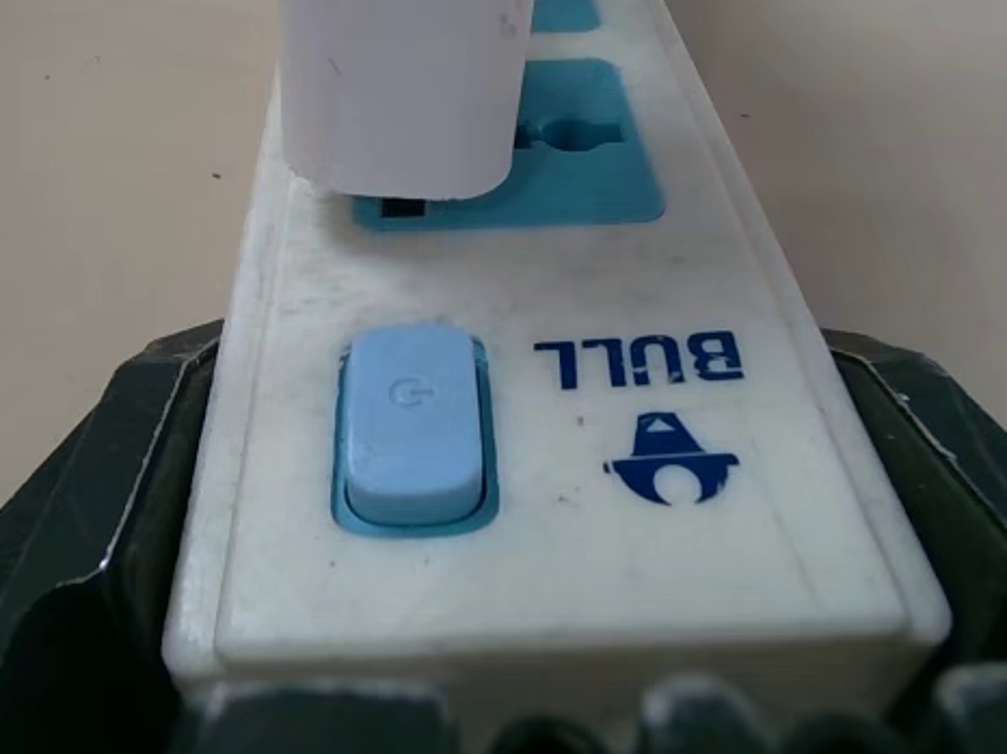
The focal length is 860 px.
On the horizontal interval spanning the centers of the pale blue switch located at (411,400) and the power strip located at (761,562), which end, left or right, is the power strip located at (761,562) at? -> right
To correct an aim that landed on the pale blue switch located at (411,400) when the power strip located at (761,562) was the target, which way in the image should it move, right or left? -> right
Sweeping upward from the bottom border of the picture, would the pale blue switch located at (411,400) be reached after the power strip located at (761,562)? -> yes
